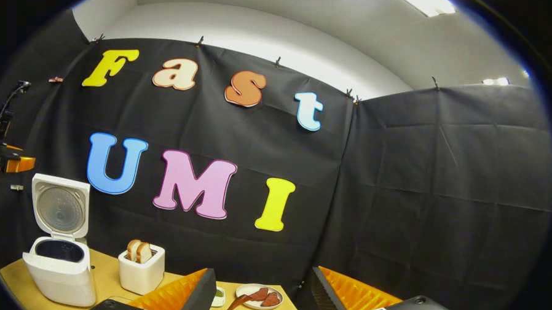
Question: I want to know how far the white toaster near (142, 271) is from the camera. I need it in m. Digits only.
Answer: 0.418

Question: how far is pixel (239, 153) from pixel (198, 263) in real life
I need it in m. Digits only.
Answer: 0.655

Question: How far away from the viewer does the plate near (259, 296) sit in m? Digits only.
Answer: 0.590

